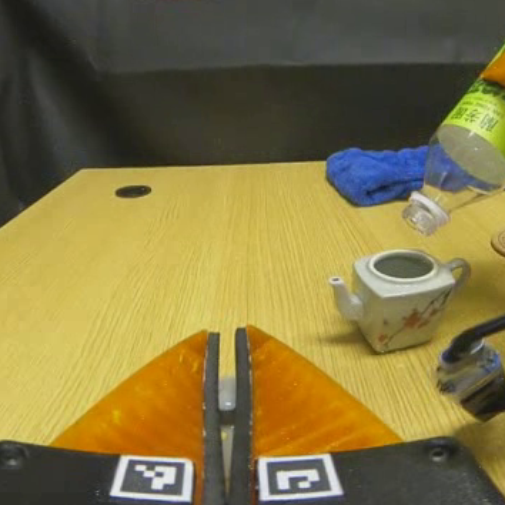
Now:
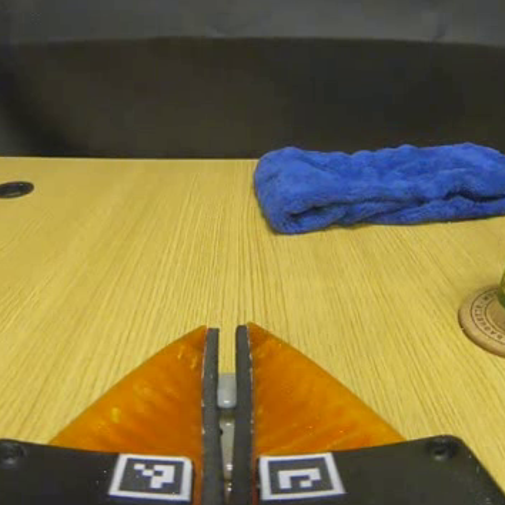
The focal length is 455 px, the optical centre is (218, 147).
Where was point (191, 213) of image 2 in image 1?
[291, 199]
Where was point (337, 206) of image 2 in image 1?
[397, 184]
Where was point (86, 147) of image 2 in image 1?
[179, 157]
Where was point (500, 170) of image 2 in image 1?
out of view
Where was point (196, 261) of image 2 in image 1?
[311, 227]
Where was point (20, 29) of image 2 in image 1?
[118, 59]
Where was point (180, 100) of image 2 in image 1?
[259, 116]
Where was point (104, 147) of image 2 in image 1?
[195, 157]
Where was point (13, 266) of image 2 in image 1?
[176, 240]
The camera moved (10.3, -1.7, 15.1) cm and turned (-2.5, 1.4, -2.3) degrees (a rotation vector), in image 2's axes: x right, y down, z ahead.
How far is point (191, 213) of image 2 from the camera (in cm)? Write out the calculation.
In image 1: (291, 199)
Lens distortion: too large to triangulate
Depth by eye ≈ 43.7 cm
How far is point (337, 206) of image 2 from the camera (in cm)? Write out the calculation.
In image 1: (397, 184)
Lens distortion: too large to triangulate
Depth by eye ≈ 38.2 cm
